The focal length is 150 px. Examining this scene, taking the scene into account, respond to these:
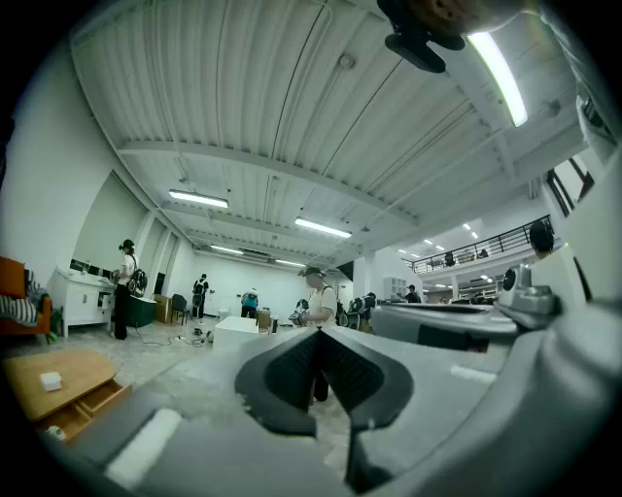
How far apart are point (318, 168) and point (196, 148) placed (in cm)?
164.0

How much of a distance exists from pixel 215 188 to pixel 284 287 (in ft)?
13.362

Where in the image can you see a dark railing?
(477, 251)

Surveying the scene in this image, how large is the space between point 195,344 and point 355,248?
4.452m

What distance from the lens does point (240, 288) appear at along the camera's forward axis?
4.899 m

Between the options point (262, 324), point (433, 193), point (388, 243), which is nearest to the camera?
point (433, 193)

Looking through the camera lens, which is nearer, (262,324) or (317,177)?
(317,177)

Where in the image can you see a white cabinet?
[83, 290]

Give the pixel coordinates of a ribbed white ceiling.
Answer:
(292,115)

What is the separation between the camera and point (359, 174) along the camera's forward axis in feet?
6.001

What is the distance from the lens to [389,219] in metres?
2.729

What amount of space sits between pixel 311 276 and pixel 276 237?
2.697m

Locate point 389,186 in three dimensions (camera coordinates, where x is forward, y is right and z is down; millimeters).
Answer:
(1964, 1093, -985)

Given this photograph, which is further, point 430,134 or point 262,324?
point 262,324

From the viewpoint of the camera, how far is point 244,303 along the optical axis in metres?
4.382

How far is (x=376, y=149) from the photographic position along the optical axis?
56.70 inches

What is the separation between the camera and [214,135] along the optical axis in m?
1.292

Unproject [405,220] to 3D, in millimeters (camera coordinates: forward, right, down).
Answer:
(2432, 1647, -581)

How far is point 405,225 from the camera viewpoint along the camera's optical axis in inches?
106.64

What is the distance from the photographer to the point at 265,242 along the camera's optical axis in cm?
451.1
